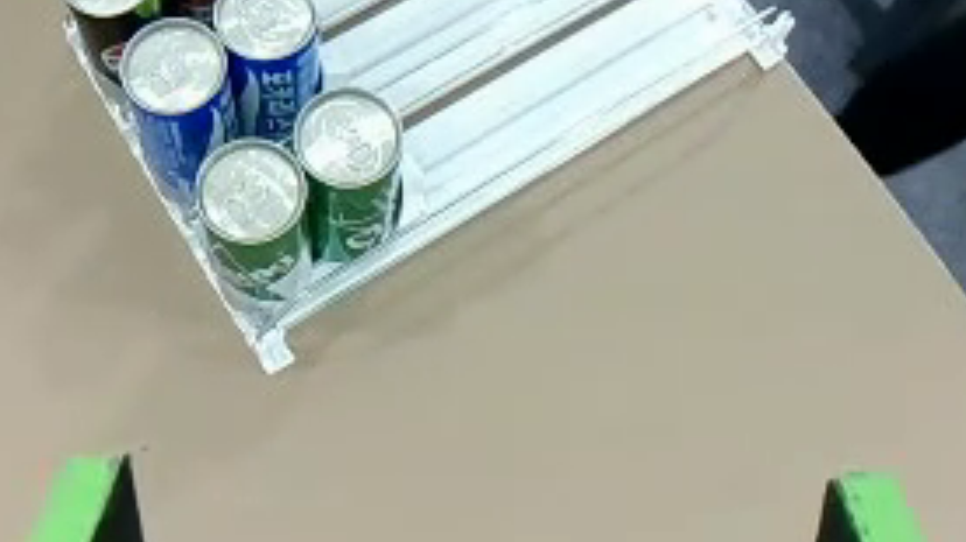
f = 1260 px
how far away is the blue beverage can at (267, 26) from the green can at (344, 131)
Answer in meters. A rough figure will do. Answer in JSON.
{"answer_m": 0.07}
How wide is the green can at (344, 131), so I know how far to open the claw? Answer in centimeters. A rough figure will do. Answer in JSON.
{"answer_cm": 4}
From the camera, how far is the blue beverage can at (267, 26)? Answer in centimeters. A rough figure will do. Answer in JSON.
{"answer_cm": 61}
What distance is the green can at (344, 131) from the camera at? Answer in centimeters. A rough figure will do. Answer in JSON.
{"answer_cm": 59}
